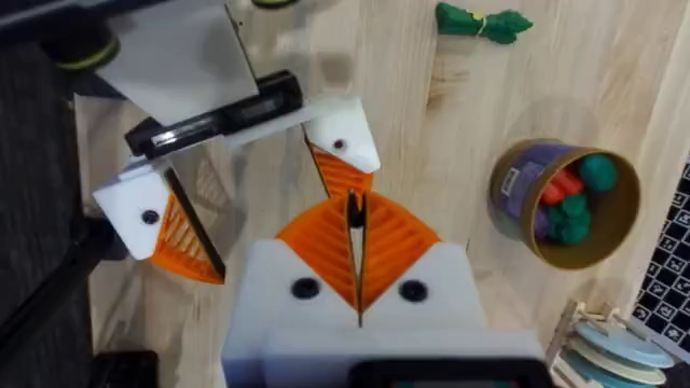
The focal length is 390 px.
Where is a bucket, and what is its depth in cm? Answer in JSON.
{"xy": [525, 168], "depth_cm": 43.9}
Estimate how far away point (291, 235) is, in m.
0.172
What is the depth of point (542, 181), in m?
0.405
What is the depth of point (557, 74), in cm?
47.9
